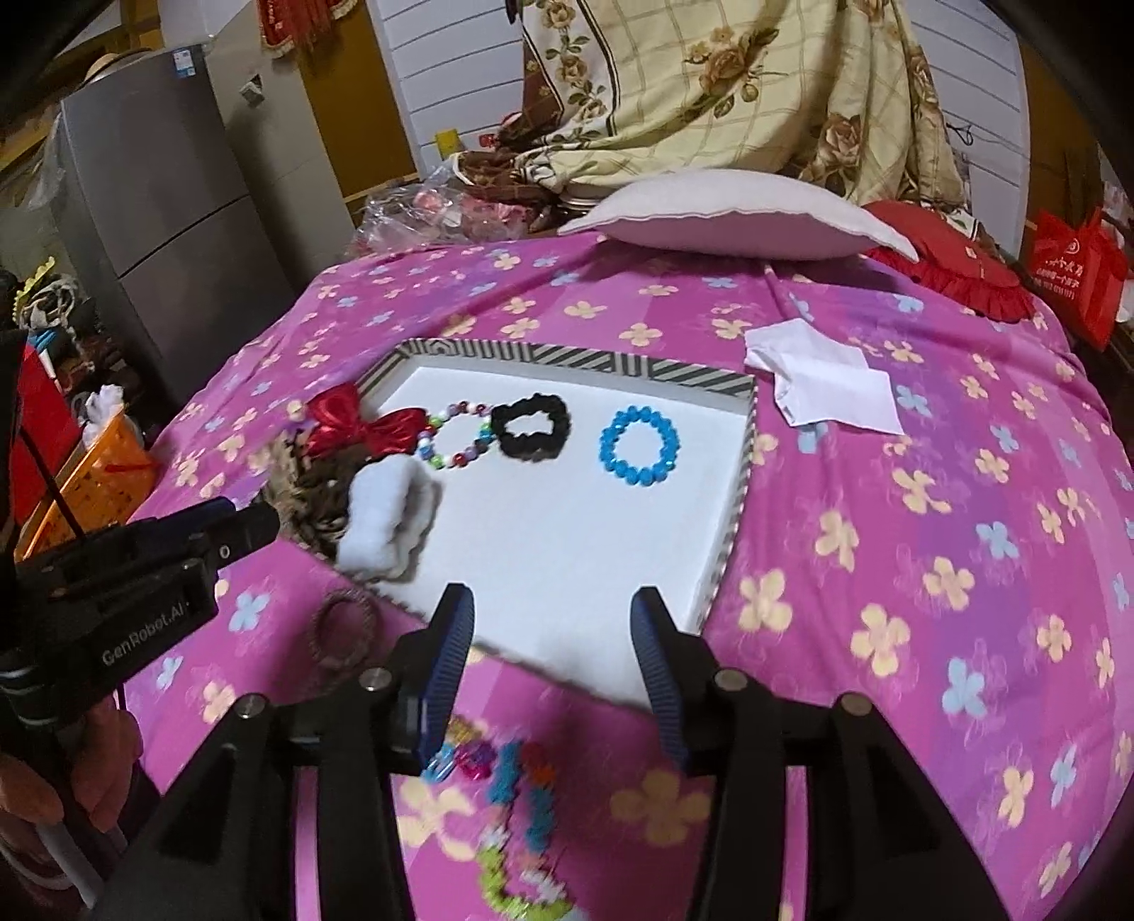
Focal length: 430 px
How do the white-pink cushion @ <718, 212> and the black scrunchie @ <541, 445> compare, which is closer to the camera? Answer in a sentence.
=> Pretty sure it's the black scrunchie.
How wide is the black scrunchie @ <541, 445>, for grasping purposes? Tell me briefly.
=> Somewhere near 0.054 metres.
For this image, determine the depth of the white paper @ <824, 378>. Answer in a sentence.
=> The camera is 0.281 metres from the white paper @ <824, 378>.
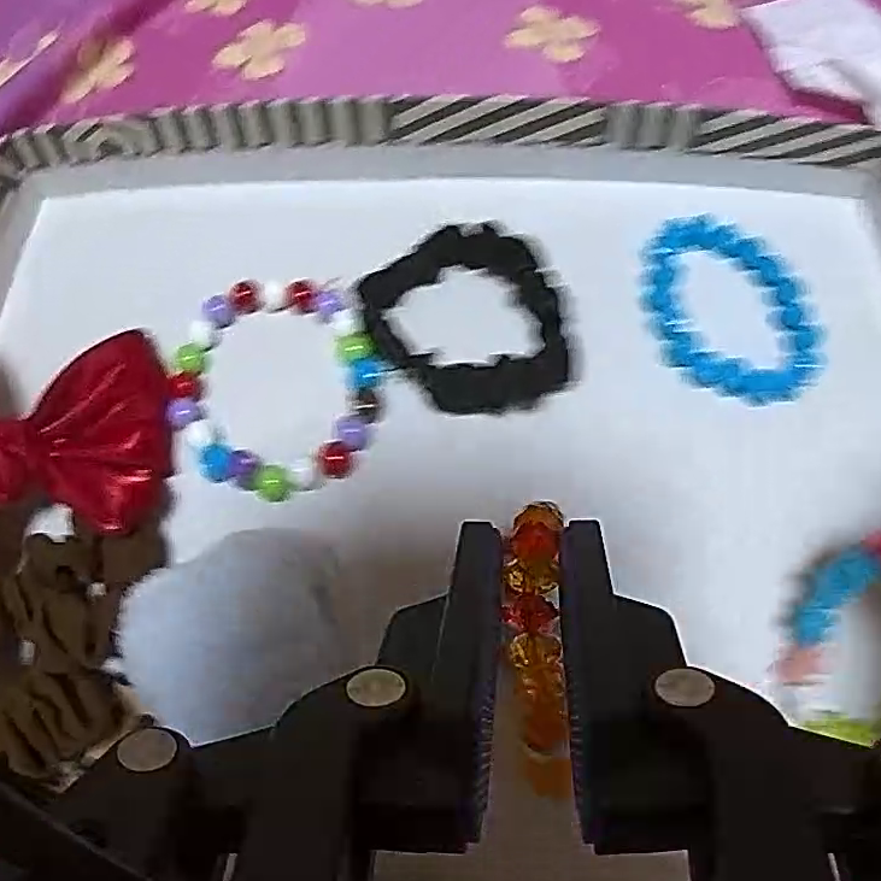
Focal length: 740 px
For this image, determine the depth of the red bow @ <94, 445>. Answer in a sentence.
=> The camera is 0.175 metres from the red bow @ <94, 445>.
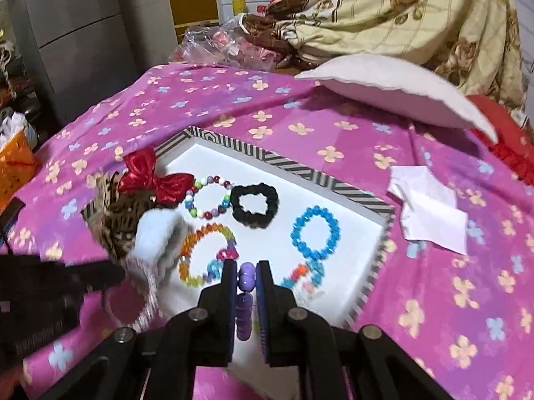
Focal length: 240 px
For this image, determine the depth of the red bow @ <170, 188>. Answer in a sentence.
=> The camera is 0.310 metres from the red bow @ <170, 188>.
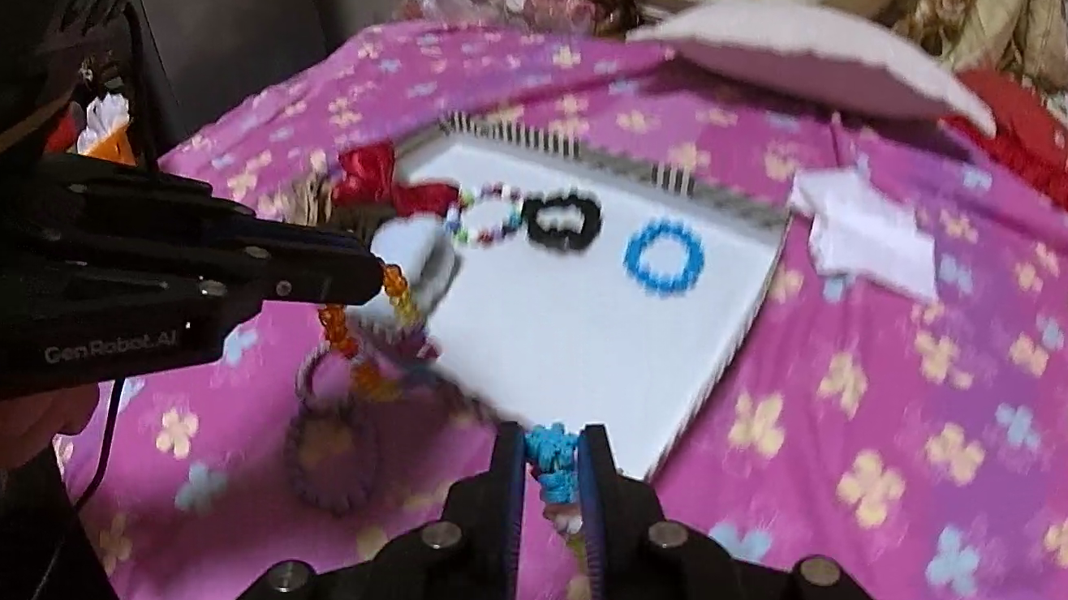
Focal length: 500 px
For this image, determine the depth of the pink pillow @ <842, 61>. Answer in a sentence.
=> The camera is 0.398 metres from the pink pillow @ <842, 61>.
